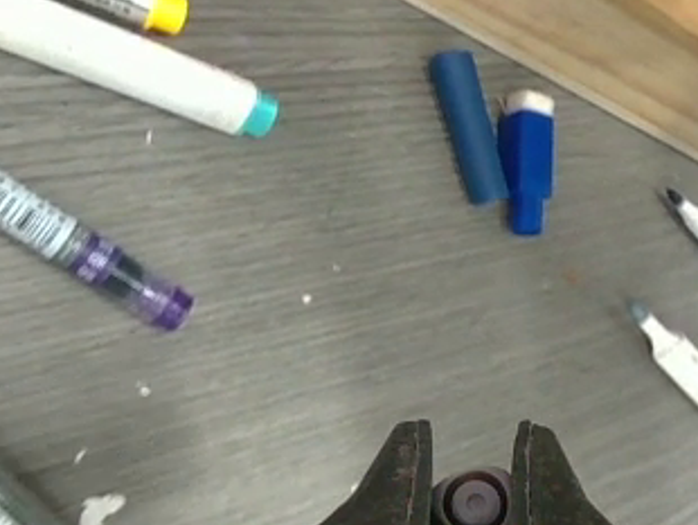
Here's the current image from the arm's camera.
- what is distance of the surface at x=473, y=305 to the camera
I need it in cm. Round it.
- 25cm
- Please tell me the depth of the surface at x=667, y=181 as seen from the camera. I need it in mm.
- 294mm
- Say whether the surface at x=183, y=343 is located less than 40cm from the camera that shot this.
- yes
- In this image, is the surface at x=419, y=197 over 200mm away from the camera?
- yes
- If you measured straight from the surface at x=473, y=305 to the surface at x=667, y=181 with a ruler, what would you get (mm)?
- 97mm
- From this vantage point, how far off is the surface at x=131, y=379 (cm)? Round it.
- 20cm
